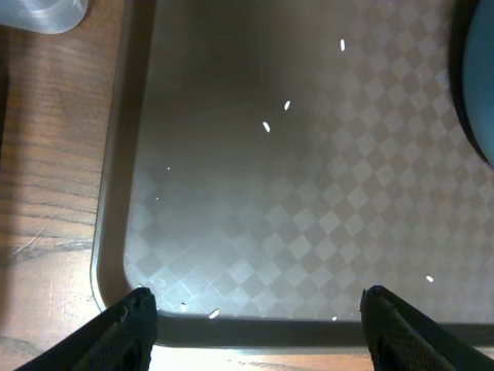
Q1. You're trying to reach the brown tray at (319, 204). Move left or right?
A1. right

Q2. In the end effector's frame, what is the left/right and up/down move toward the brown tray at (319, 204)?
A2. right: 1.6 inches, down: 1.2 inches

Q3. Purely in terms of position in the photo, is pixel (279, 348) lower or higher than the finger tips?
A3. lower

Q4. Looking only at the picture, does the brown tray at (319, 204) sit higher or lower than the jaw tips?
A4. higher

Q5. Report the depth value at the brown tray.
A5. roughly 8.2 inches

